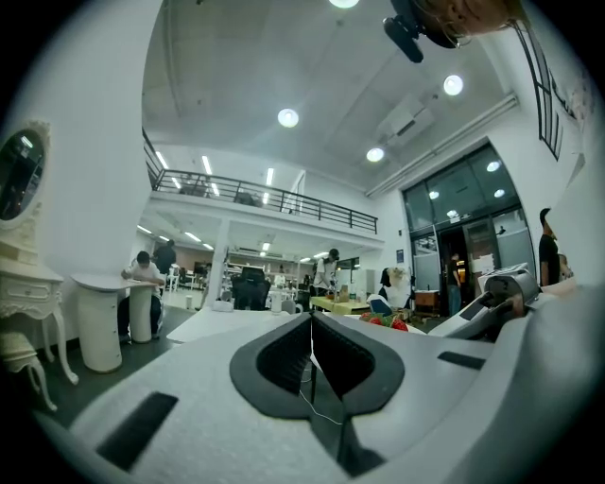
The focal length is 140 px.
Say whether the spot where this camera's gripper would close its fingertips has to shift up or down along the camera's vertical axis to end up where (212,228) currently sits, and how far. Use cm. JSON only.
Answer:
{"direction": "up", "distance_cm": 52.0}

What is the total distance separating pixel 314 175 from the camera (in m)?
5.293

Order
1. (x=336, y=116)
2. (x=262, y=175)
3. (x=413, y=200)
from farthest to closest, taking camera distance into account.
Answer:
(x=262, y=175)
(x=413, y=200)
(x=336, y=116)

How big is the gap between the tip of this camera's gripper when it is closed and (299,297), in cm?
404.2

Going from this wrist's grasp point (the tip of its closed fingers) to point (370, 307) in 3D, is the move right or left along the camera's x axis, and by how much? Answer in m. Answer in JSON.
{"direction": "right", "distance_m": 0.821}

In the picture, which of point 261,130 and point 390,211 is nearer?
point 261,130

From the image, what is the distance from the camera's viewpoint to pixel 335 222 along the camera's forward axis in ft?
16.343

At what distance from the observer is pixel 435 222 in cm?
374.0

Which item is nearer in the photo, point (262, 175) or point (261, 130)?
point (261, 130)

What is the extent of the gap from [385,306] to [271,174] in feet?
20.642

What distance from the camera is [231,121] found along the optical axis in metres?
3.442

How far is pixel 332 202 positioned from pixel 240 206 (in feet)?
10.627

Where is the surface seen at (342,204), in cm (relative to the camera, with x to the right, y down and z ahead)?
(141.2, -148.2, 539.8)

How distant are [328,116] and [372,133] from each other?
162.7 cm

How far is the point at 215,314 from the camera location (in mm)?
874

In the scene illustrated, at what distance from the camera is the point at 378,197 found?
233.33 inches

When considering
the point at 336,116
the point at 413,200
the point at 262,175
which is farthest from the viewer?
the point at 262,175

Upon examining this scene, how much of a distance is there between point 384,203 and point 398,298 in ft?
12.589

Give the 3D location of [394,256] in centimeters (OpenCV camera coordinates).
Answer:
(324.0, 52.1, 477.4)

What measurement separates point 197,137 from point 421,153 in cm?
781.5

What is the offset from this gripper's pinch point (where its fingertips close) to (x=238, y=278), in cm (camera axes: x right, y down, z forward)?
(-91.1, 42.6, 166.3)

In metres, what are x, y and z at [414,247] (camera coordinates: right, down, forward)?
(3.865, 0.168, 4.423)

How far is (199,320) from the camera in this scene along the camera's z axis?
2.218ft

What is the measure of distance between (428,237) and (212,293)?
6538 mm

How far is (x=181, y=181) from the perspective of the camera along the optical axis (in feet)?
11.328

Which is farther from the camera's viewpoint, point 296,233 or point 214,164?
point 214,164

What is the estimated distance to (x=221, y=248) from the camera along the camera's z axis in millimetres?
3245
